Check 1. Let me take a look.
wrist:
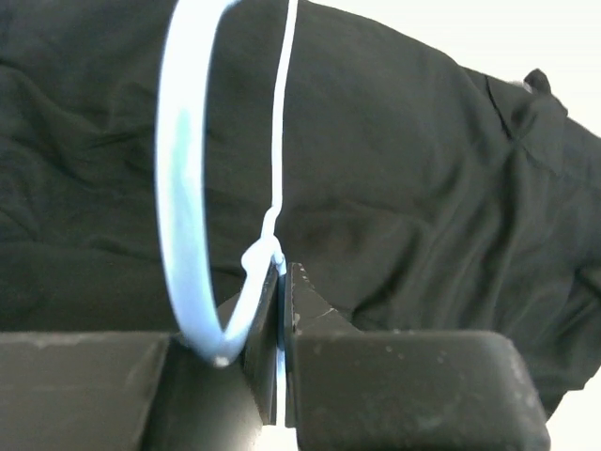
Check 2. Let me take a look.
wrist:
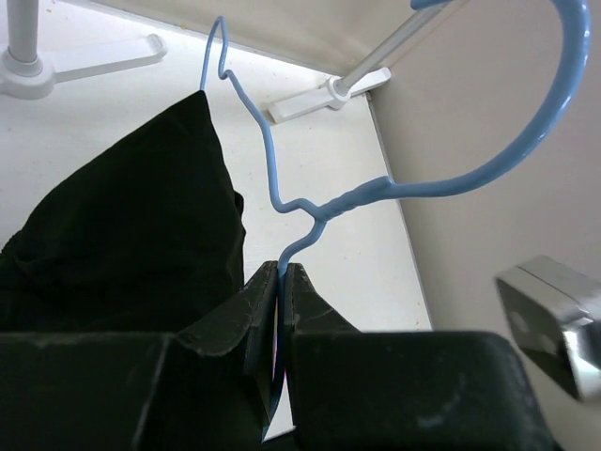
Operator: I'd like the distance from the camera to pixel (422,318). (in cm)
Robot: 69.9
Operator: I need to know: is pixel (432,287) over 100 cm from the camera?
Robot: no
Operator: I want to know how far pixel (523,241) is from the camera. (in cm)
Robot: 62.0
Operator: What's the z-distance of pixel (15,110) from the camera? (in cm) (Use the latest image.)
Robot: 41.3
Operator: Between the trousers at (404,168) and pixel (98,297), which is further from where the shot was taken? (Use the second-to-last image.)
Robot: trousers at (404,168)
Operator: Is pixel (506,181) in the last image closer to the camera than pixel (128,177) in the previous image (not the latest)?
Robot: no
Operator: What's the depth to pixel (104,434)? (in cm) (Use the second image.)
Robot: 2.8
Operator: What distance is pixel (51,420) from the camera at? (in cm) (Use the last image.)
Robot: 2.9
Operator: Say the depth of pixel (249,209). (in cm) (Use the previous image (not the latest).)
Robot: 23.3
